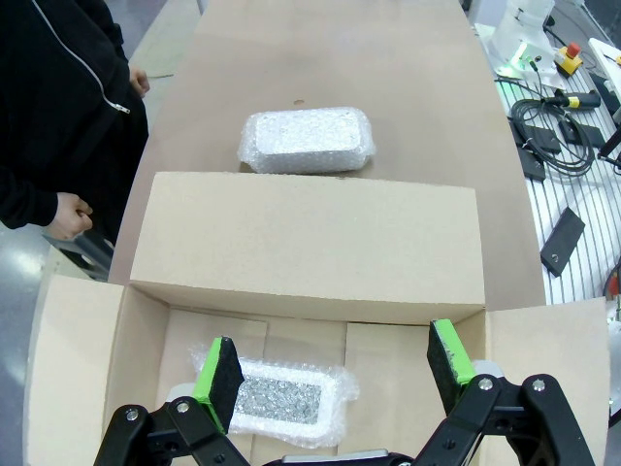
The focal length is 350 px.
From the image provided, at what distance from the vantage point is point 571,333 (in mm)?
250

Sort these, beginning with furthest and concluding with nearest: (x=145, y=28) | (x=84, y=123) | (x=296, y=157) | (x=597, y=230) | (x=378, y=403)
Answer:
(x=145, y=28)
(x=597, y=230)
(x=84, y=123)
(x=296, y=157)
(x=378, y=403)

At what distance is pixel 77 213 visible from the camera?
56.5cm

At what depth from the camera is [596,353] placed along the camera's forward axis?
0.229 meters

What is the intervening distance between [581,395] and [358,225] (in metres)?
0.269

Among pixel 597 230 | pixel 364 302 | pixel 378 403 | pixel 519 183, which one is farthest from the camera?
pixel 597 230

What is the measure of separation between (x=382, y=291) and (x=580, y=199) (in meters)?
0.631

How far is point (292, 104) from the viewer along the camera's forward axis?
52.5 cm

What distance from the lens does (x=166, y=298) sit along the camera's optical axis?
1.181ft

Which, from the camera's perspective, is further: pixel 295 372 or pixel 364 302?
pixel 295 372

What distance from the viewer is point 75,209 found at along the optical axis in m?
0.548

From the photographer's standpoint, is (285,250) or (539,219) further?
(539,219)

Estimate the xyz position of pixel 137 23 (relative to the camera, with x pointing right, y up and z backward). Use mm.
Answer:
(-1402, 1734, -2232)

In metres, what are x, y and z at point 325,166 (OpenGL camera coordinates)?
(0.020, 0.093, -0.453)

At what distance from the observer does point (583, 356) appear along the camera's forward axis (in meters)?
0.236

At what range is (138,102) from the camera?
26.94 inches

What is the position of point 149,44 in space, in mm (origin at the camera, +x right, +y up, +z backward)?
(-1150, 1388, -2073)

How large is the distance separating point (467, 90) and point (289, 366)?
1.722 feet

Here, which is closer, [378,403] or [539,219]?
[378,403]

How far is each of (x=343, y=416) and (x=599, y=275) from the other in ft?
2.009

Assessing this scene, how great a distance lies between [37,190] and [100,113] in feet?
0.583

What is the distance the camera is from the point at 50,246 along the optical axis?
1511 millimetres

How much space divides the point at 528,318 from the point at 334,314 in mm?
194
